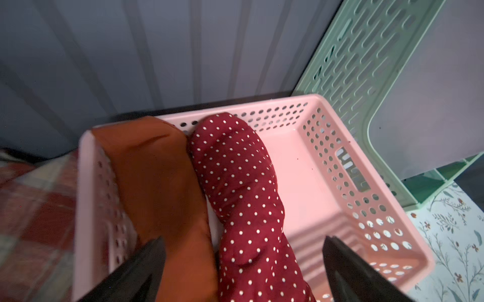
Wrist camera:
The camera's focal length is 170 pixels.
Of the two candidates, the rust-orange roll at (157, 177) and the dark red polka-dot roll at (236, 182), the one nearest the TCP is the dark red polka-dot roll.
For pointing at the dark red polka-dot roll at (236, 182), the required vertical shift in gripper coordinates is down.
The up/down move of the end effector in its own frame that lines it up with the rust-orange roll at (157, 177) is 2.8 cm down.
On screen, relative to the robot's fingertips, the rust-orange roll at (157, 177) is higher.
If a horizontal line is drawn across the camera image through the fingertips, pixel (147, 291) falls below it.
